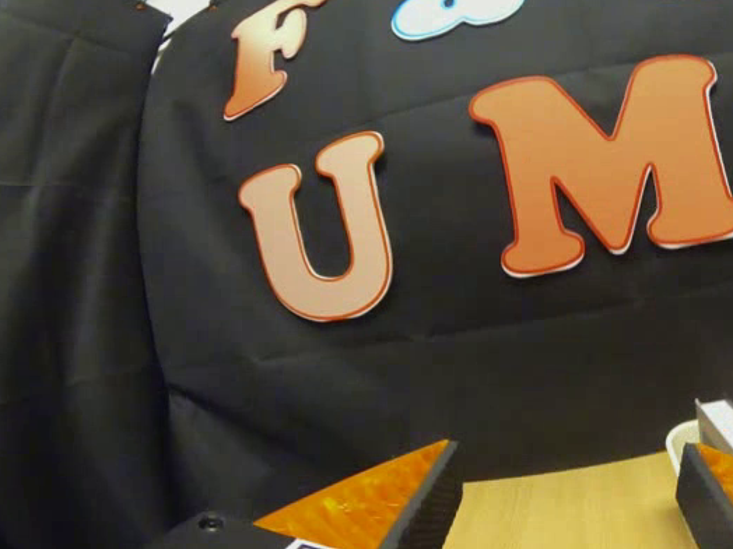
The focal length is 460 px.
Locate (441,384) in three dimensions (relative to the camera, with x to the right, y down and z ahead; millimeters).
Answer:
(115, 205, 710)

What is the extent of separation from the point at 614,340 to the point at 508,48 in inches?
20.98

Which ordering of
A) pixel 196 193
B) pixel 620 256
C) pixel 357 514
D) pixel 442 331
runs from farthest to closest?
pixel 196 193 > pixel 442 331 > pixel 620 256 > pixel 357 514

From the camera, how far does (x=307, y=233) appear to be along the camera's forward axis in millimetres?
785

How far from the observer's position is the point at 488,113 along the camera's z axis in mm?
595

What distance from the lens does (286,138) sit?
792 millimetres

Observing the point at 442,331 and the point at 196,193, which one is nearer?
the point at 442,331

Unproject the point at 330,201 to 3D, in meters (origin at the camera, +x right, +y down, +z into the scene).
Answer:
(-0.065, -0.136, 0.756)

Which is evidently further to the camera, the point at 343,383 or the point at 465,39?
the point at 343,383

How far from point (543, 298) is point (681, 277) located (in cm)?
20.7

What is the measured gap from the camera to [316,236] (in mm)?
776

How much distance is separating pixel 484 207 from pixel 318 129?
1.131 ft

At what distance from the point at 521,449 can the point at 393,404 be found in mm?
235

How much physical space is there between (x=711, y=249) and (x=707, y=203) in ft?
0.26

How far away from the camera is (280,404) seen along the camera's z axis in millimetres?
872

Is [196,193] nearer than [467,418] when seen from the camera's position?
No

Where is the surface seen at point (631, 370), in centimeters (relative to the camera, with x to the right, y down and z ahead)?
(38.3, 17.0, 56.4)

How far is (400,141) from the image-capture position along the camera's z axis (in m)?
0.68

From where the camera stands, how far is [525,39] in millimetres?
562

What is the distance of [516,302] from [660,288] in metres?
0.21

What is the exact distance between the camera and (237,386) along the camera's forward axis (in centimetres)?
91.5

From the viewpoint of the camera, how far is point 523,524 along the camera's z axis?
1.789 ft

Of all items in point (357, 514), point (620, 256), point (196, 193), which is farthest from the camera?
point (196, 193)
